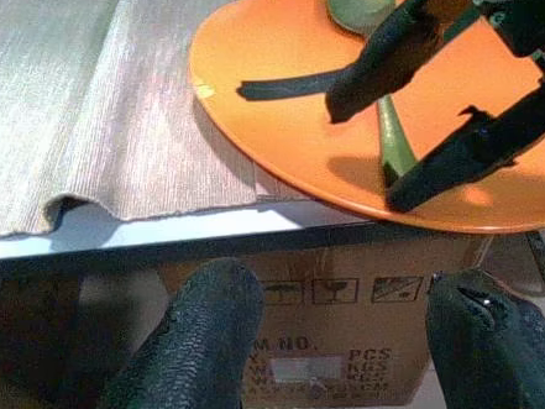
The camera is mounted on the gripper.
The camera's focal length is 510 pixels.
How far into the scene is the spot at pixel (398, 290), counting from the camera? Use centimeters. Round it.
approx. 52 centimeters
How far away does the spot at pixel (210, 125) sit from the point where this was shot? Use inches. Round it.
approx. 10 inches
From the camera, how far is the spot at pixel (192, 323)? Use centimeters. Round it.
approx. 7 centimeters
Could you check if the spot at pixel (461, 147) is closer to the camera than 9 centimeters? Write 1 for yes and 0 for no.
0
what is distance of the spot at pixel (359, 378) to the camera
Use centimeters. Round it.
approx. 75 centimeters
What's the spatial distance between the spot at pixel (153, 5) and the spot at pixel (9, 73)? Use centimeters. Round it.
approx. 9 centimeters
